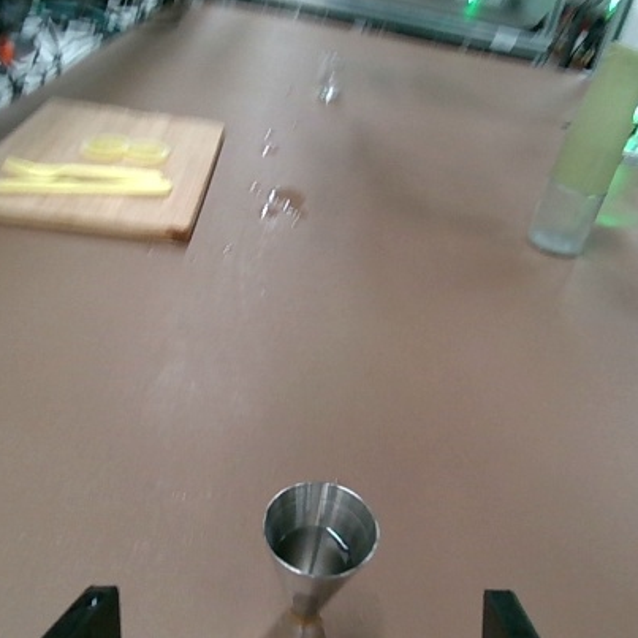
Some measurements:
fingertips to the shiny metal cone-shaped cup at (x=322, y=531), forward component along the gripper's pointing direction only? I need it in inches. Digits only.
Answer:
5.4
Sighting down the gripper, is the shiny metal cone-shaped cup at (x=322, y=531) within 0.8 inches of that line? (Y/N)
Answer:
N.
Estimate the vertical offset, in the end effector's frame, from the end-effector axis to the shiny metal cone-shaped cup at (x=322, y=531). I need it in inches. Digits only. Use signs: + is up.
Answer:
-1.2
